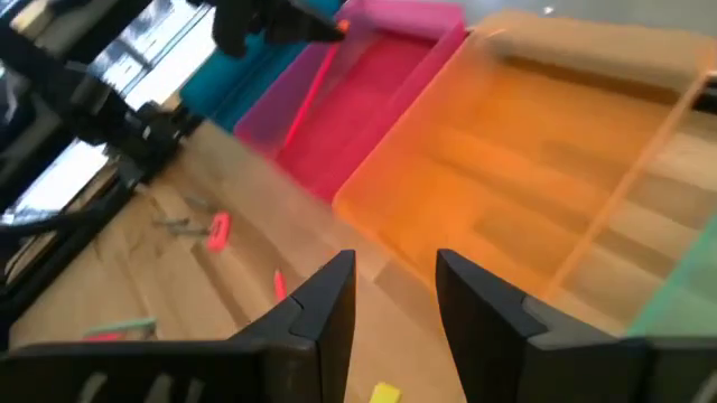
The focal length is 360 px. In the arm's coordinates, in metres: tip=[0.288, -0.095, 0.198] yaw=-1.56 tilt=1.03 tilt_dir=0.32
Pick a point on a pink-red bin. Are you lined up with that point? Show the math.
Pink-red bin: pixel (294, 127)
Where the gripper would land, going straight down: (508, 370)
Gap right in the picture: about -0.216 m
Gap up in the picture: about 0.322 m
Picture right, in the arm's axes = (cos(yaw), sin(yaw)) = (cos(-1.56), sin(-1.56)) = (0.011, -1.000)
Picture up, in the arm's axes = (-sin(yaw), cos(yaw)) = (1.000, 0.011)
Move = gap right * picture right + gap up * picture up = -0.216 * (0.011, -1.000) + 0.322 * (1.000, 0.011) = (0.320, 0.220) m
Target = tip + move = (0.288, -0.095) + (0.320, 0.220) = (0.608, 0.125) m
Length of the move = sqrt(0.320^2 + 0.220^2) = 0.388 m
Lined up (within 0.02 m)? 0.388 >= 0.02, so no
